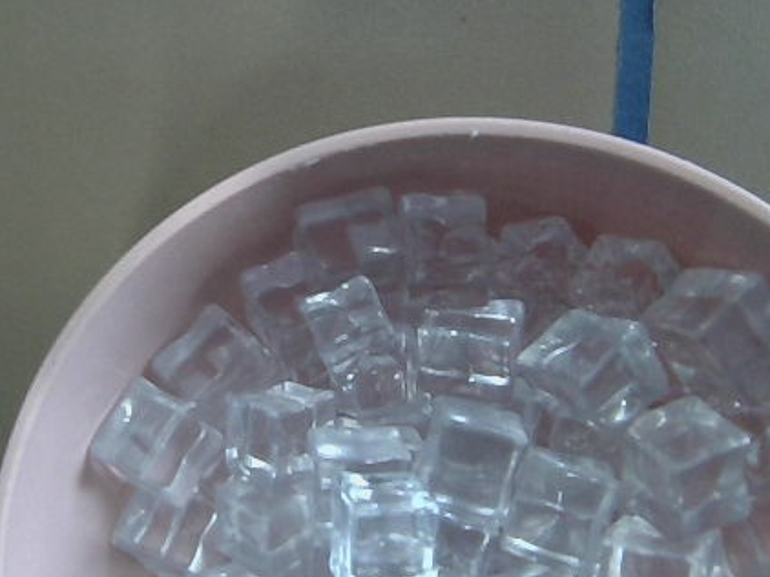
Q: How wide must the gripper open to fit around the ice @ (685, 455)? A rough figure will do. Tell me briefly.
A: Around 3 centimetres, I'd say.
